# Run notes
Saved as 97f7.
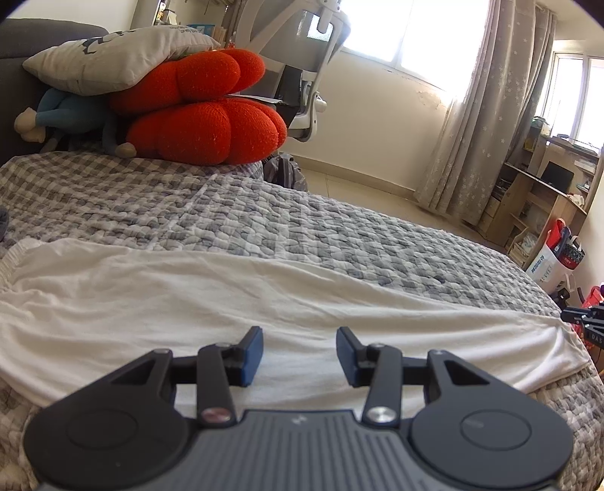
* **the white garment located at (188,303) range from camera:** 0.6 feet
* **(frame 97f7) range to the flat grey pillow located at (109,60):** 1.1 feet
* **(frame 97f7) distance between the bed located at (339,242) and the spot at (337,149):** 6.8 feet
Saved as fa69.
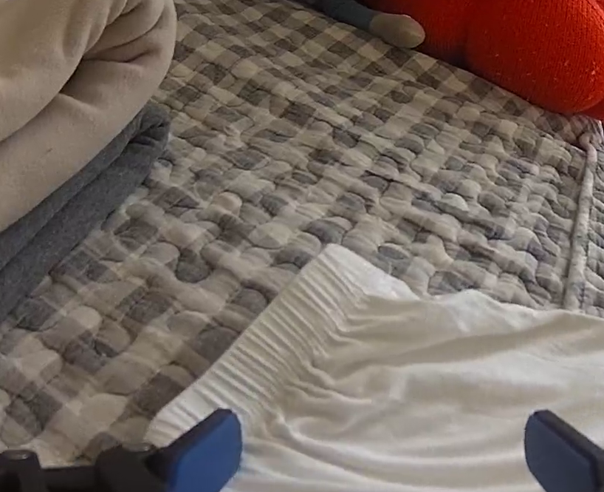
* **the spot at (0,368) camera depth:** 0.6 feet
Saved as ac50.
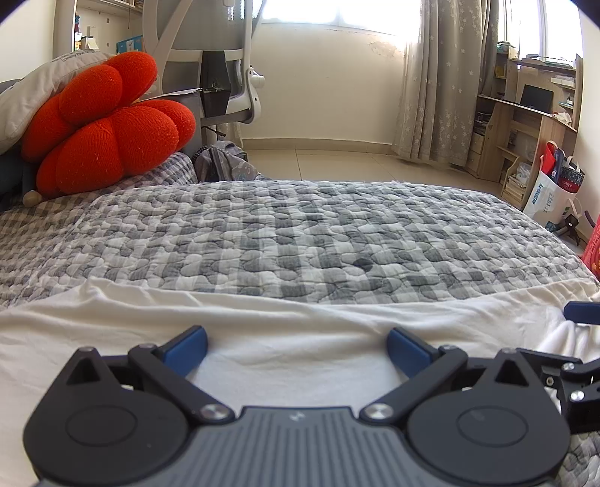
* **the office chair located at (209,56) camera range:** 2.4 feet
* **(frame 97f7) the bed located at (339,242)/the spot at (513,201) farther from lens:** The spot at (513,201)
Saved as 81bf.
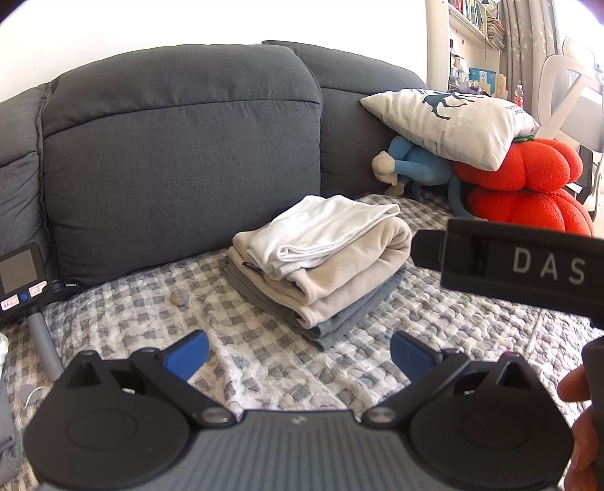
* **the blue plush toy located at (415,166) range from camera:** 1.9 feet
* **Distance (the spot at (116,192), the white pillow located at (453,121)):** 2.2 feet
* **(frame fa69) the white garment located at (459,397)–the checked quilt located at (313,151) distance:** 0.6 feet
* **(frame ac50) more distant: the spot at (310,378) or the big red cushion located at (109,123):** The big red cushion located at (109,123)
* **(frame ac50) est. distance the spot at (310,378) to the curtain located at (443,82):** 7.6 feet
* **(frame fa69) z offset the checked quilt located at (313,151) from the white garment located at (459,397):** 0.5 feet
